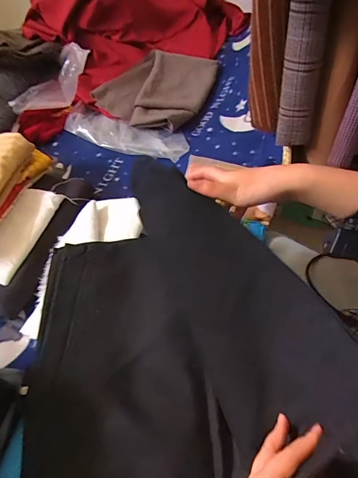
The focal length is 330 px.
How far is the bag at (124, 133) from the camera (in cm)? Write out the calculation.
Edge pixels: (67, 119), (188, 152)
Actual span ≈ 30.0 cm
Span in pixels = √((188 − 67)² + (152 − 119)²) = 125 px
Depth = focal length × actual span ÷ span in pixels = 330 × 30.0 ÷ 125 = 79.2 cm
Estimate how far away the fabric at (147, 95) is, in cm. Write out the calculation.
Edge pixels: (93, 90), (202, 108)
Actual span ≈ 28.6 cm
Span in pixels = √((202 − 93)² + (108 − 90)²) = 110 px
Depth = focal length × actual span ÷ span in pixels = 330 × 28.6 ÷ 110 = 85.8 cm
